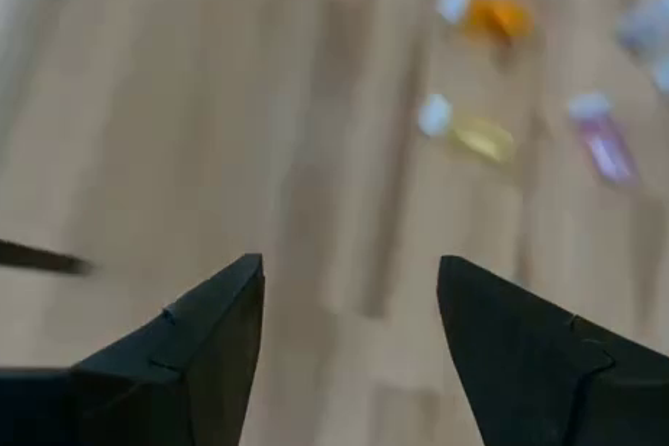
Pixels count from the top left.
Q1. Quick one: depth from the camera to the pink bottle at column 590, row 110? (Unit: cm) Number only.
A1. 37.8

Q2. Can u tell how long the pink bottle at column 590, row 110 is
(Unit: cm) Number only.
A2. 7.8

